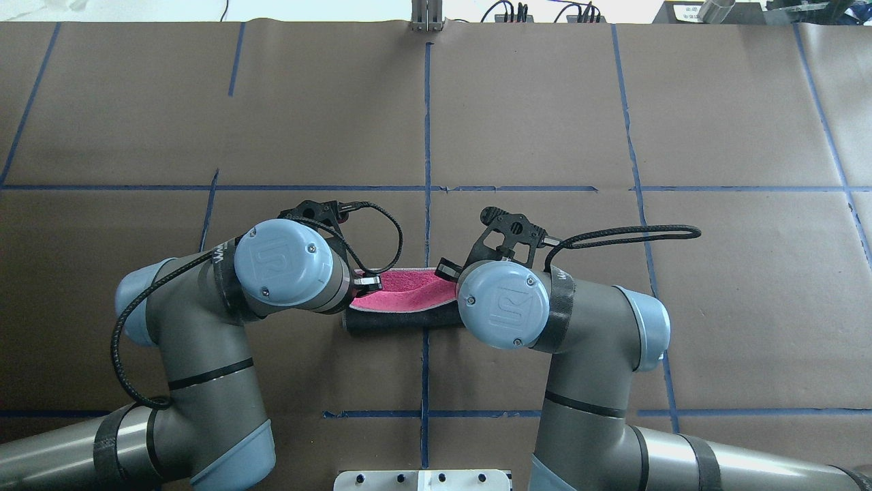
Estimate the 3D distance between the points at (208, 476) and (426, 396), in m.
0.40
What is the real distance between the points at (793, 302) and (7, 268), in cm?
136.7
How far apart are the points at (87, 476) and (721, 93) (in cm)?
117.1
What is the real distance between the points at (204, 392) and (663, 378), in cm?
68.2
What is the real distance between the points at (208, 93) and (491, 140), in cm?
58.4
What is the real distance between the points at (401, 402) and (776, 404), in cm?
60.2
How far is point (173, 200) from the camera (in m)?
0.89
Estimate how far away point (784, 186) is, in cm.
90.0
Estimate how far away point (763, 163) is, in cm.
92.6
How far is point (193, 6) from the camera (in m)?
1.20
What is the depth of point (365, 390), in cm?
76.7
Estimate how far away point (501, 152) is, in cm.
92.9
